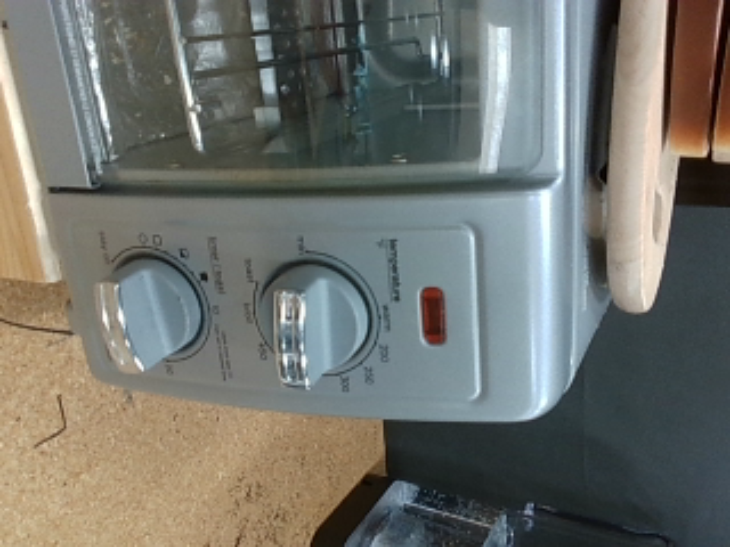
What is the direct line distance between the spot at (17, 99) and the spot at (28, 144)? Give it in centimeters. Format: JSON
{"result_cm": 1.6}
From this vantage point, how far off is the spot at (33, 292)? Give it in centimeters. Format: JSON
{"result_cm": 33.3}
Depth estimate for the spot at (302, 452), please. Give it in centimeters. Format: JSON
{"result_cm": 55.7}
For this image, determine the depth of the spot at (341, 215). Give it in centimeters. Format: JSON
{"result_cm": 21.1}
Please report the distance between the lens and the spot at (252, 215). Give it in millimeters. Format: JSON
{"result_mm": 221}
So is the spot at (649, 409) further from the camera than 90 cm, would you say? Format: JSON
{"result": false}
